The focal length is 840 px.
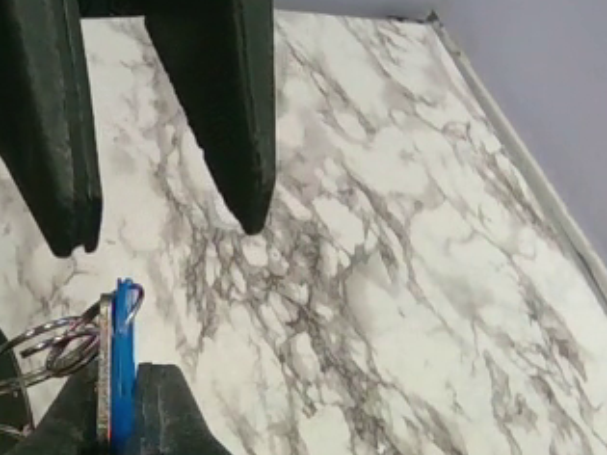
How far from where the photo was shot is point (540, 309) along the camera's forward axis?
769 millimetres

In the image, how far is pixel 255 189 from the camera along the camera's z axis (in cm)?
13.8

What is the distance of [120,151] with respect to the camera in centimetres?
65.2

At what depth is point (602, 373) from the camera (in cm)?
75.7

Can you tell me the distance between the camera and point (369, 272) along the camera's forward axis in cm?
69.8

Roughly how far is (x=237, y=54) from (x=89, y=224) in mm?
36

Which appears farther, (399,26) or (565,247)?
(399,26)

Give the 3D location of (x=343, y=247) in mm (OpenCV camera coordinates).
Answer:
(30, 17, 702)

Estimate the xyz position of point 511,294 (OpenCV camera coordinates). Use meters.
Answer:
(0.177, 0.059, 0.765)

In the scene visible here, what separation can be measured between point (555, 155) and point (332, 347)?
1.282ft

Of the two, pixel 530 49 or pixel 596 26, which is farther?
pixel 530 49

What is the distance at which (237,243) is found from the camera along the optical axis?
64.9 cm

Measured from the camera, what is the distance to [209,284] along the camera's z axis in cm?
61.2

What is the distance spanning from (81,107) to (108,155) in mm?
536

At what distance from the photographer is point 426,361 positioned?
0.669 metres

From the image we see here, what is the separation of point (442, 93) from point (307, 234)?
0.295 m

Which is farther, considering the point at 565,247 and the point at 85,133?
the point at 565,247
